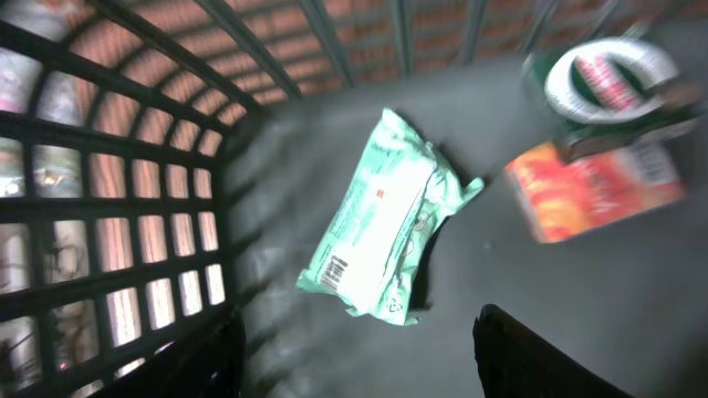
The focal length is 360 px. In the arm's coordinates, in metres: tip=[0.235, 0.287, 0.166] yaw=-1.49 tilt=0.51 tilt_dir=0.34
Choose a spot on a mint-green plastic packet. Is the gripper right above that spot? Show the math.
Mint-green plastic packet: at (381, 216)
Spot straight below the gripper: (383, 264)
Error right in the image ~ -0.002 m
Error up in the image ~ 0.028 m
Image right, in the arm's axes = (cos(yaw), sin(yaw)) = (cos(-1.49), sin(-1.49)) = (0.081, -0.997)
Image up, in the arm's axes = (-sin(yaw), cos(yaw)) = (0.997, 0.081)
Move = error right * image right + error up * image up = -0.002 * (0.081, -0.997) + 0.028 * (0.997, 0.081) = (0.028, 0.004) m
Target = tip + move = (0.235, 0.287) + (0.028, 0.004) = (0.263, 0.291) m
Distance to move = sqrt(0.028**2 + 0.004**2) = 0.028 m
Lined up (within 0.02 m)? 0.028 >= 0.02, so no
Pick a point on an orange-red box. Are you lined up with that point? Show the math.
Orange-red box: at (599, 194)
Spot straight below the gripper: (383, 264)
Error right in the image ~ 0.117 m
Error up in the image ~ 0.041 m
Image right, in the arm's axes = (cos(yaw), sin(yaw)) = (cos(-1.49), sin(-1.49)) = (0.081, -0.997)
Image up, in the arm's axes = (-sin(yaw), cos(yaw)) = (0.997, 0.081)
Move = error right * image right + error up * image up = 0.117 * (0.081, -0.997) + 0.041 * (0.997, 0.081) = (0.050, -0.113) m
Target = tip + move = (0.235, 0.287) + (0.050, -0.113) = (0.285, 0.174) m
Distance to move = sqrt(0.050**2 + (-0.113)**2) = 0.124 m
Lined up (within 0.02 m)? 0.124 >= 0.02, so no
